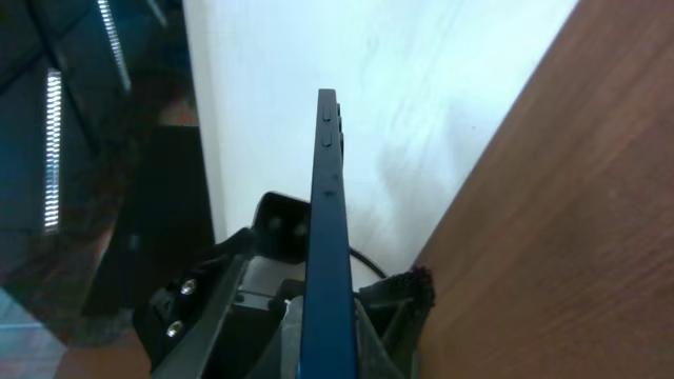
Tell me how far it is between the spot at pixel x=550, y=124 and the spot at pixel x=171, y=337. I need it in inches. Answer: 16.0
What's the depth to the spot at pixel x=626, y=71 in inches? Answer: 11.6
the depth at the spot at pixel x=404, y=31 in inches? Answer: 13.8
What's the camera's distance to the spot at pixel x=197, y=58 in inches? Answer: 14.1
Distance of the spot at pixel x=51, y=334 relative to the spot at pixel x=197, y=58 in inches? Answer: 37.5
